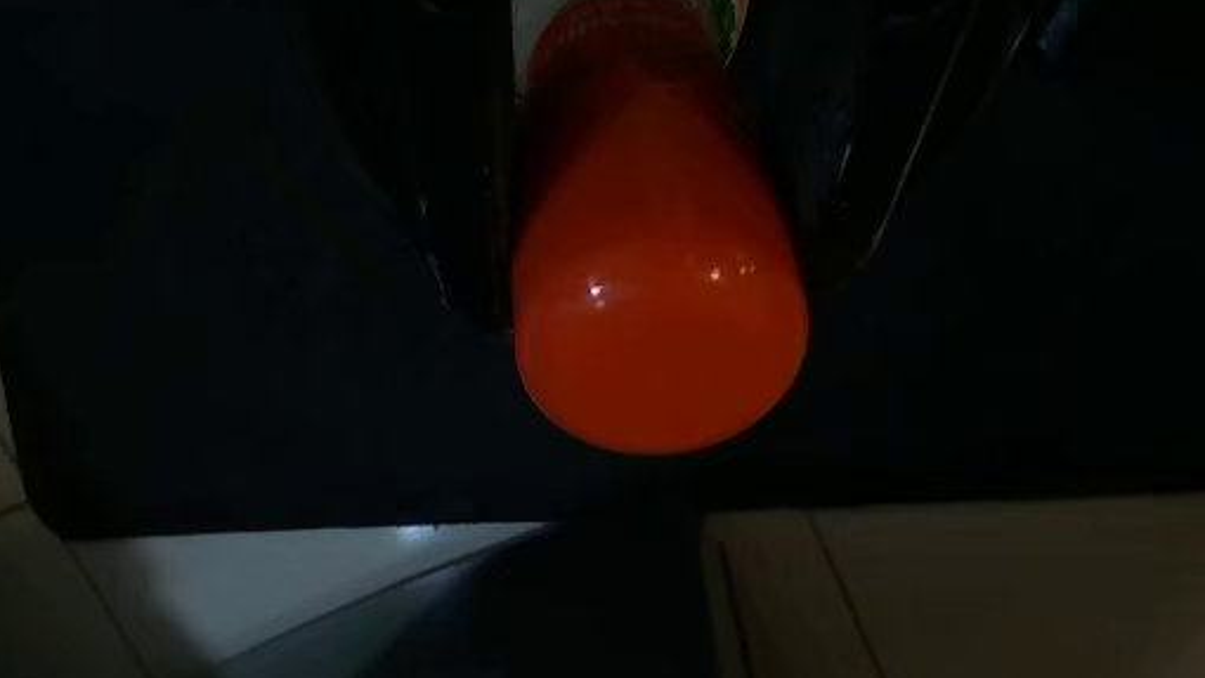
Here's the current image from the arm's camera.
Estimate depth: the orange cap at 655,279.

7.1 cm

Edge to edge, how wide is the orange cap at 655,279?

2.2 cm

